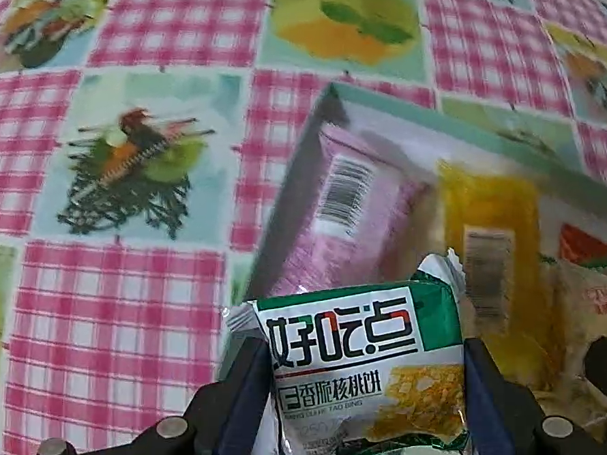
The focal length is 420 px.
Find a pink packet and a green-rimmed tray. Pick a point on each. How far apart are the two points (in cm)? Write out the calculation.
Pink packet: pixel (356, 202), depth: about 18.7 cm
Green-rimmed tray: pixel (383, 99), depth: about 23.0 cm
Difference across the image: about 6.5 cm
Depth difference = 23.0 - 18.7 = 4.3 cm
Straight-line distance = sqrt(difference across the image^2 + depth difference^2) = sqrt(6.5^2 + 4.3^2) = 7.8 cm
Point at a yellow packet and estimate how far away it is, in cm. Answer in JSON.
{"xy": [492, 236], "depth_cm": 19.3}
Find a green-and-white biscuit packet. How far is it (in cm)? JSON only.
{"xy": [363, 372], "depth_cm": 10.9}
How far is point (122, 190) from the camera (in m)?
0.207
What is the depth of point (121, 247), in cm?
19.6
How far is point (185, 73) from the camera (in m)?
0.240
